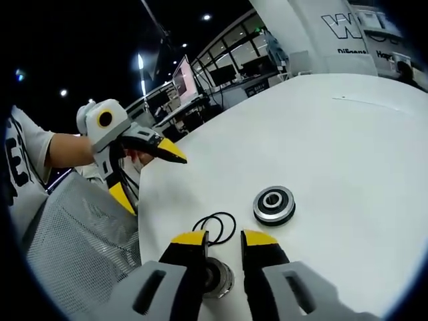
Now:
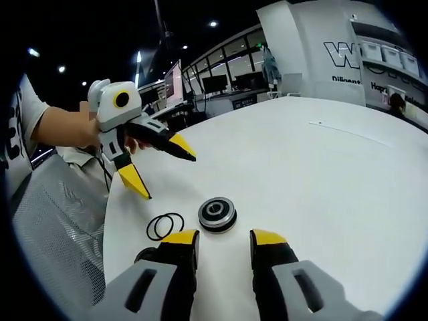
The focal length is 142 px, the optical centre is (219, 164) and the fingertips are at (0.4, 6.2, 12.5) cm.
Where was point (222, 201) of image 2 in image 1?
[279, 191]
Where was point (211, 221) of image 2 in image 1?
[269, 215]
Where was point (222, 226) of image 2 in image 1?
[282, 218]
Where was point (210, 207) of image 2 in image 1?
[266, 199]
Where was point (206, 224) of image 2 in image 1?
[263, 218]
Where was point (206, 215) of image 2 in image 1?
[263, 208]
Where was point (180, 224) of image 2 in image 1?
[231, 223]
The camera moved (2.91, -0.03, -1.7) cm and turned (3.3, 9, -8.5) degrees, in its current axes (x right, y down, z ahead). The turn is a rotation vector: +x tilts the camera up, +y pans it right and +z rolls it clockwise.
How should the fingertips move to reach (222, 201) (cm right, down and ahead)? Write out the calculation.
In image 1: (279, 191)
Lens distortion: too large to triangulate
Depth by eye ≈ 15.9 cm
Right of the camera = (x - centre x) × depth / focal length = (222 - 219) × 15.9 / 142 = 0.3 cm
Down from the camera = (y - centre y) × depth / focal length = (201 - 164) × 15.9 / 142 = 4.1 cm
Offset = (right, down, depth) - fingertips = (0.3, 4.1, 15.9) - (0.4, 6.2, 12.5) = (-0.1, -2.1, 3.4) cm
Between the fingers? no
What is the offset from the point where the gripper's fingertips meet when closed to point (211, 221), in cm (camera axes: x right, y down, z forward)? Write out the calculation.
In image 1: (269, 215)
Lens distortion: too large to triangulate
Depth by eye ≈ 14.0 cm
Right of the camera ≈ -0.8 cm
Down from the camera ≈ 6.0 cm
Offset = (right, down, depth) - fingertips = (-0.8, 6.0, 14.0) - (0.4, 6.2, 12.5) = (-1.2, -0.2, 1.5) cm
Between the fingers? maybe
